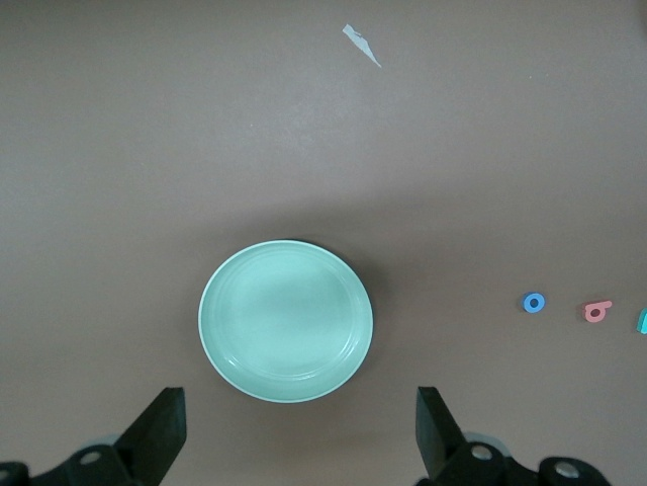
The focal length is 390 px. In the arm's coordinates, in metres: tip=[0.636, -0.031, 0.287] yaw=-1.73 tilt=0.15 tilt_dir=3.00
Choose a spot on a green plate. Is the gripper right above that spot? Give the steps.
Green plate: pixel (286, 314)
Where the gripper would land: (316, 239)
Offset right in the picture ≈ -0.039 m
Offset up in the picture ≈ -0.088 m
Picture right, in the arm's axes = (cos(yaw), sin(yaw)) = (cos(-1.73), sin(-1.73)) = (-0.159, -0.987)
Picture up, in the arm's axes = (-sin(yaw), cos(yaw)) = (0.987, -0.159)
Move = offset right × picture right + offset up × picture up = -0.039 × (-0.159, -0.987) + (-0.088) × (0.987, -0.159) = (-0.081, 0.052) m
Target = tip + move = (0.636, -0.031) + (-0.081, 0.052) = (0.555, 0.021) m
Length of the move = √((-0.081)² + 0.052²) = 0.096 m
Lined up (within 0.02 m)? 0.096 ≥ 0.02, so no
